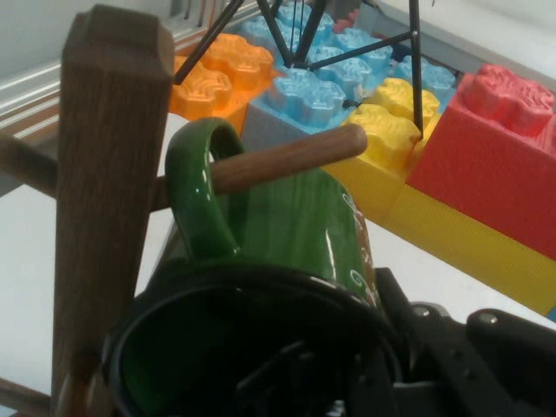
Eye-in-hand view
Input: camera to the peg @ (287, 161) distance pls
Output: 135 mm
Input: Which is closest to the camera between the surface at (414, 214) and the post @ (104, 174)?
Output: The post @ (104, 174)
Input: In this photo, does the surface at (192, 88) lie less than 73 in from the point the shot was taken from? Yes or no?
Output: Yes
